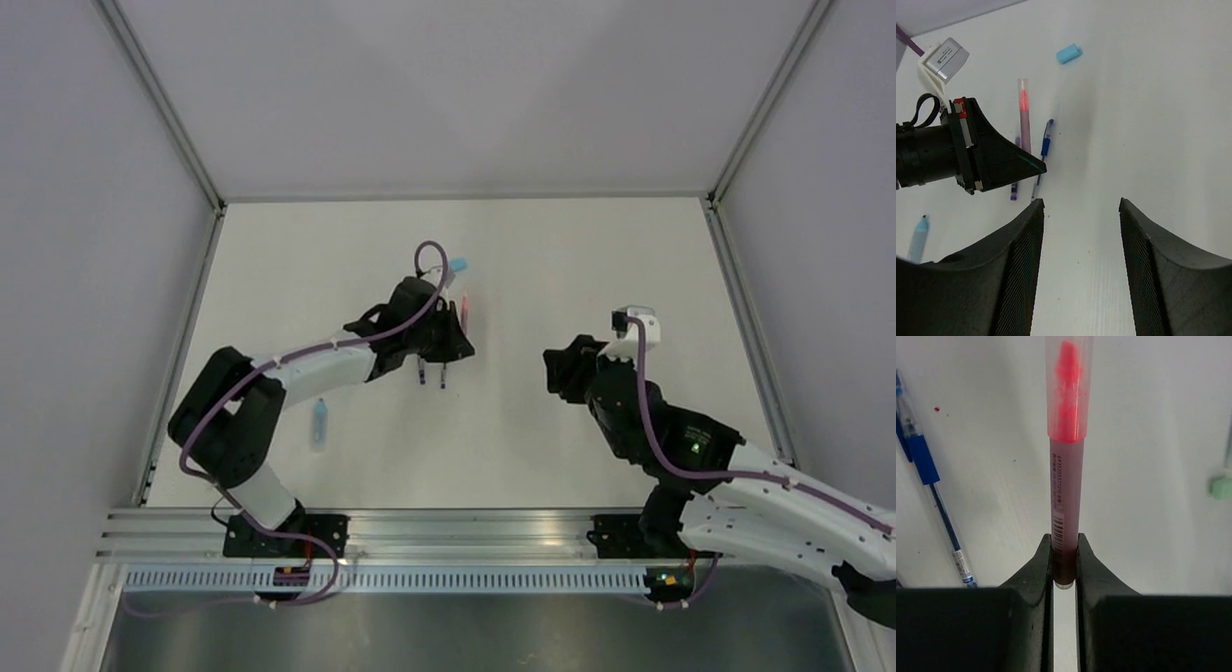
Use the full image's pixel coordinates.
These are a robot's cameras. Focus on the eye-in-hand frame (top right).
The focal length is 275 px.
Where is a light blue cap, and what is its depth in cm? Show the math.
Position in the image: (1069, 53)
Endpoints: (1057, 60), (1080, 47)
Span in pixels = √((1080 - 1057)² + (60 - 47)²) = 26 px
True span ≈ 4.8 cm
Distance from the camera = focal length · true span / span in pixels = 275 · 4.8 / 26 = 50.8 cm
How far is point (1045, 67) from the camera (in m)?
0.520
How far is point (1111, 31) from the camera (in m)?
0.489
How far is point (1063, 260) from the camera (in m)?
0.374
